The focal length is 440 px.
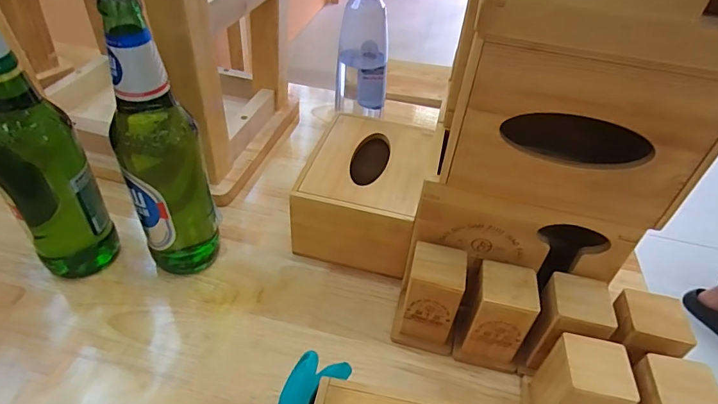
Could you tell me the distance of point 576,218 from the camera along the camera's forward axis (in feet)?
1.103

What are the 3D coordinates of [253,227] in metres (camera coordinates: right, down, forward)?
(-0.118, 0.029, 0.494)

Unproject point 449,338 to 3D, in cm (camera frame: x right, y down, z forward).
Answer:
(8.0, 12.2, 39.8)

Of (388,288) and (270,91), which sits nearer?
(388,288)

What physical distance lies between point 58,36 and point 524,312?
0.767 m

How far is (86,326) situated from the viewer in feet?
1.276

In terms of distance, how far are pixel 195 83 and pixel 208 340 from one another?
240 millimetres

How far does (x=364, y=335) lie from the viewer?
1.331 ft

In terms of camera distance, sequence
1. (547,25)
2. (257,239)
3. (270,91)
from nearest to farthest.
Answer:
(547,25)
(257,239)
(270,91)

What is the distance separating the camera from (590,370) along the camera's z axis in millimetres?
301

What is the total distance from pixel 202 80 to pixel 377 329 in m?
0.292

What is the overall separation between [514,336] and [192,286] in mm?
299

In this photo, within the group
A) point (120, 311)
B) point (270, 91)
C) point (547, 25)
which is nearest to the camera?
point (547, 25)

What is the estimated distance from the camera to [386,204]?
0.415m

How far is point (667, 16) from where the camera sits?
0.230m

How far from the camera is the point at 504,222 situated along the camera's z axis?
0.355 meters

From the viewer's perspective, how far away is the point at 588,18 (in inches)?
9.55

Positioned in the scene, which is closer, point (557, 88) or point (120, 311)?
point (557, 88)

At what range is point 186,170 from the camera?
14.57 inches

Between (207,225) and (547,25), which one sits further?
(207,225)

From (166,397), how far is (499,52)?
35.2 cm

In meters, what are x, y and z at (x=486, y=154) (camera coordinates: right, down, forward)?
(0.090, -0.033, 0.313)

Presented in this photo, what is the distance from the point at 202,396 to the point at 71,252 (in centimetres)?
19.3
